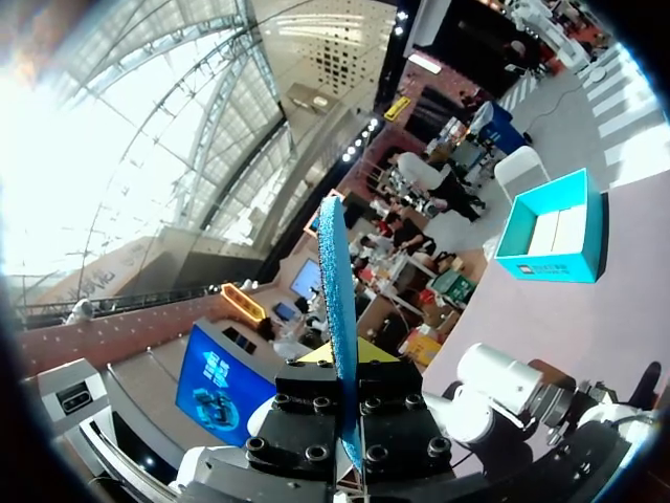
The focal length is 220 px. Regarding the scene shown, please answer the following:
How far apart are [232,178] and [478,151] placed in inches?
222.38

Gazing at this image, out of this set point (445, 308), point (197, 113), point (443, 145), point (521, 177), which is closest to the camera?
point (521, 177)

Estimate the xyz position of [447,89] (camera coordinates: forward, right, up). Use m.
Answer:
(4.524, 2.815, 4.850)

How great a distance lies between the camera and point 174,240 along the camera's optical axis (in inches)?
146.02

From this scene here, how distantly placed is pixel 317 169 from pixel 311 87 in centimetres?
258.0

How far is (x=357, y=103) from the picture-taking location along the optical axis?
17.153 feet

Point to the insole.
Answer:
(339, 326)

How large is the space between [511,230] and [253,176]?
241.00 inches

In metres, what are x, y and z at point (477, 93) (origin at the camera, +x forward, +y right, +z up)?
(4.151, 3.624, 4.644)

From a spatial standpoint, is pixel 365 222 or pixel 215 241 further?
pixel 365 222

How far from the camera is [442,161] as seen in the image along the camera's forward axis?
365.6 cm

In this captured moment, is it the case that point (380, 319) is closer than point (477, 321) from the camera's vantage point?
No

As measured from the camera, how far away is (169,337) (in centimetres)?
230.8

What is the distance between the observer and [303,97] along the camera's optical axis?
4.85m

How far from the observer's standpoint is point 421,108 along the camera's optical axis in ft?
16.62

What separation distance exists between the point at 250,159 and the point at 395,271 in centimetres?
494.9

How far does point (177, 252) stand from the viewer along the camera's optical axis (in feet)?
12.70

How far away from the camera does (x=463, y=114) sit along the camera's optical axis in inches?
183.84
